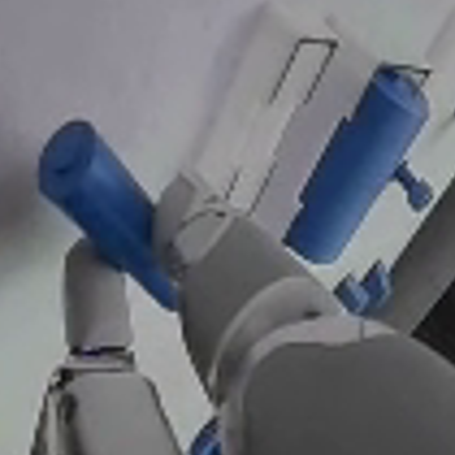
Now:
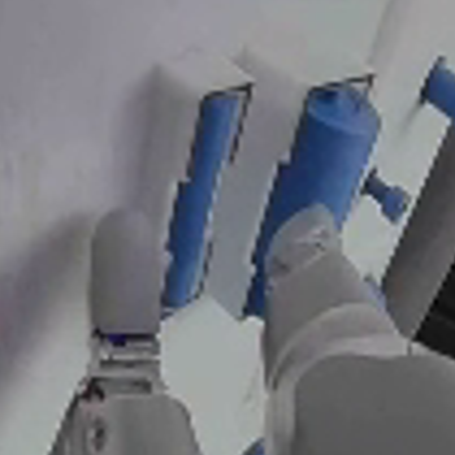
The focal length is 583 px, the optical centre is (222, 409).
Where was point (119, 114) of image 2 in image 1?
[226, 32]
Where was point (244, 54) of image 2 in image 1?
[331, 17]
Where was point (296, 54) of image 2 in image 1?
[372, 31]
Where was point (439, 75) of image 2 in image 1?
out of view
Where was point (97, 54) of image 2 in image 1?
out of view
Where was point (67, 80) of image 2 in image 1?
out of view
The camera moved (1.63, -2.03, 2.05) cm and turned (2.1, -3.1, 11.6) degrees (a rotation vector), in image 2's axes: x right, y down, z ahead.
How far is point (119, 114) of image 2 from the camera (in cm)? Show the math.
Same point in image 1: (226, 32)
Lens distortion: too large to triangulate
Depth by eye ≈ 12.2 cm
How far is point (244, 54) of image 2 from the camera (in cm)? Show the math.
Same point in image 1: (331, 17)
Lens distortion: too large to triangulate
Depth by eye ≈ 14.2 cm
